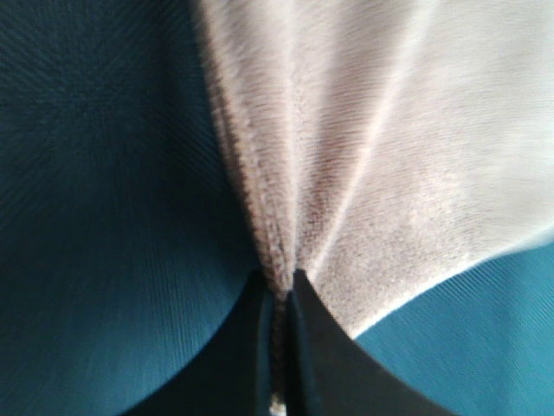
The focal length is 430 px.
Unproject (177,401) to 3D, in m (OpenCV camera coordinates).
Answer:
(-0.014, 0.030, 0.061)

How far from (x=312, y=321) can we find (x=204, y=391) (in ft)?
0.10

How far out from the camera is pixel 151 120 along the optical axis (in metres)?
0.12

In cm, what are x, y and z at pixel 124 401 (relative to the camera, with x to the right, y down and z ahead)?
(-4.4, 6.2, 12.7)

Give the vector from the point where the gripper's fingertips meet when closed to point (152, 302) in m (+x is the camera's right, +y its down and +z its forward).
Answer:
(-0.036, 0.002, 0.005)

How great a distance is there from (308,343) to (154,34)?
85 millimetres

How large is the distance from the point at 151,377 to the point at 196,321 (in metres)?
0.02

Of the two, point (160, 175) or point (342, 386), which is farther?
point (160, 175)

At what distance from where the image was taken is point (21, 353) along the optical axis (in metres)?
0.11

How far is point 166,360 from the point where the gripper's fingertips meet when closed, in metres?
0.04

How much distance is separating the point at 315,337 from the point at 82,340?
2.83 inches

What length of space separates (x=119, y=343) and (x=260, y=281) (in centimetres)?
4.9

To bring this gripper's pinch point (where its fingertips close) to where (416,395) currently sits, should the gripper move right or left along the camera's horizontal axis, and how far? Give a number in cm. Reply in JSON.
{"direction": "right", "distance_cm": 2.1}

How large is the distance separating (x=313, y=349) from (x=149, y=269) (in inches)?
2.47

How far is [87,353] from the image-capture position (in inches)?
4.72

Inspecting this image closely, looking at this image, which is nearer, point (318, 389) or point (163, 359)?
point (318, 389)

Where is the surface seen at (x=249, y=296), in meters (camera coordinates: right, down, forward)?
(-0.006, 0.025, 0.099)

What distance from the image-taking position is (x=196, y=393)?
64 millimetres

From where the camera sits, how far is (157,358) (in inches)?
5.08

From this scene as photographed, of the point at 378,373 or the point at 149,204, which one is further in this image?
the point at 149,204

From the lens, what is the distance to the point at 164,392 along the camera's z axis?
65mm

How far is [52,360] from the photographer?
0.12 metres

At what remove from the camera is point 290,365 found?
0.293 ft

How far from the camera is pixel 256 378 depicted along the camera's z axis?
69 mm
